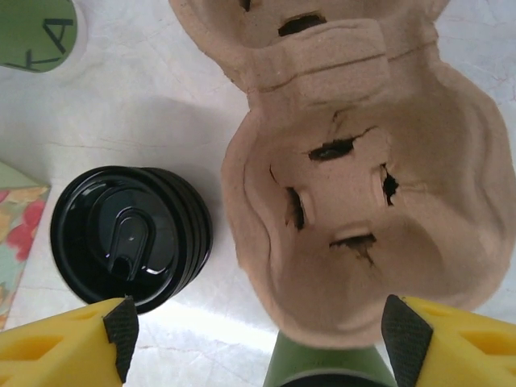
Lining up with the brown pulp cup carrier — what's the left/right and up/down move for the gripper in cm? 4.4 cm right and 1.8 cm up
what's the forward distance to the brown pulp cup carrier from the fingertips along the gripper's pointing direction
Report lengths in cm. 8.0 cm
